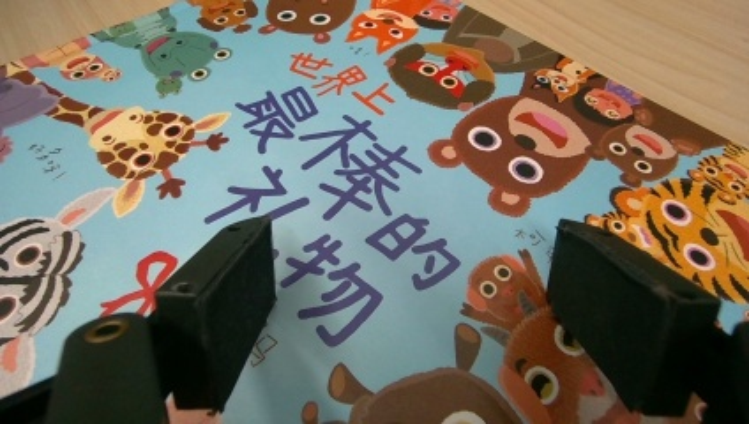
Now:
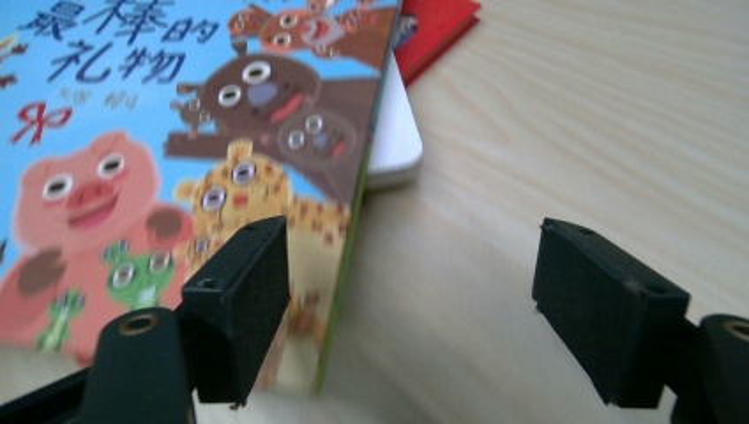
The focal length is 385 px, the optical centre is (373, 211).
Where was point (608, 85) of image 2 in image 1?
out of view
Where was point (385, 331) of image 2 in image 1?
out of view
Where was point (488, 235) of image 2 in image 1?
out of view
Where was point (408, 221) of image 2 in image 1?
out of view
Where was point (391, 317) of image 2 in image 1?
out of view
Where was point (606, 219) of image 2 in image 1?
out of view
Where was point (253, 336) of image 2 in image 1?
on the gripper
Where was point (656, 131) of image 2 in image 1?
out of view
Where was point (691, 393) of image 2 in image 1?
on the gripper
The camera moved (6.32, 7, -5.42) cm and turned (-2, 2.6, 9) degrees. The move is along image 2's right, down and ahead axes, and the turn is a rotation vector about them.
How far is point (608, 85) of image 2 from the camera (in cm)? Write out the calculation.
Same point in image 1: out of view, so can't triangulate
Estimated depth ≈ 18.9 cm
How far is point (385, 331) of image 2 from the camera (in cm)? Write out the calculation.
Same point in image 1: out of view, so can't triangulate
Estimated depth ≈ 13.6 cm
